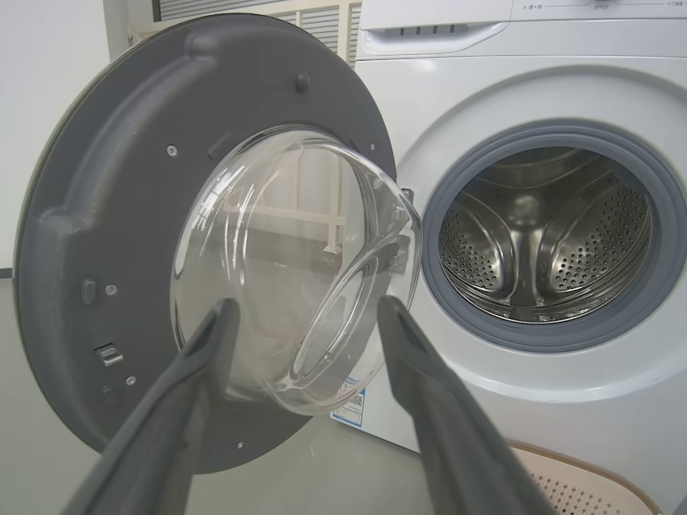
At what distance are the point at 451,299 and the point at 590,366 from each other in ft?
0.75

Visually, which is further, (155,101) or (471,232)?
(471,232)

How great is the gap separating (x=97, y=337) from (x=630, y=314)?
65.8 centimetres

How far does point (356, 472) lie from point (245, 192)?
25.27 inches

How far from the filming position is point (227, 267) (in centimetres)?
28.4

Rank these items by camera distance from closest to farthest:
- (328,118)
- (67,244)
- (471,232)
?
(67,244), (328,118), (471,232)

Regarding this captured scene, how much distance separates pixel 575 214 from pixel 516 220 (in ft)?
0.39

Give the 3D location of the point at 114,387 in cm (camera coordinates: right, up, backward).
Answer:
(-17.3, -9.9, -24.2)

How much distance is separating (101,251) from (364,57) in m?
0.49

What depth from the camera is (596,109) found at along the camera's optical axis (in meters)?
0.47

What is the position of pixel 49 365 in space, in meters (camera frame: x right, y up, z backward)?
(-0.197, -0.073, -0.208)

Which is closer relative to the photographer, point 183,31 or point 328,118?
point 183,31

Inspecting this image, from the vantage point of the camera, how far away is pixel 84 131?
21.5 centimetres

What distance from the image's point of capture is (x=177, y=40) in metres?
0.25

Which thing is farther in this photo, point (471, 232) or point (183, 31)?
point (471, 232)

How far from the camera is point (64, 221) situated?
0.20 metres

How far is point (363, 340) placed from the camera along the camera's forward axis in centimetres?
47.5

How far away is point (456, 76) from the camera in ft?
1.68

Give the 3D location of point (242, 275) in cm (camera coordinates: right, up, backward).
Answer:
(-8.6, -1.6, -29.6)

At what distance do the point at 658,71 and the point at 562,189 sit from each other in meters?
0.41

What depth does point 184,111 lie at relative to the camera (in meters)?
0.25

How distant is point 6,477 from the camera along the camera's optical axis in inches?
22.47

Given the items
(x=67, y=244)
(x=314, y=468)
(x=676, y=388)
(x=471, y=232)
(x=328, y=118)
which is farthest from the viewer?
(x=471, y=232)
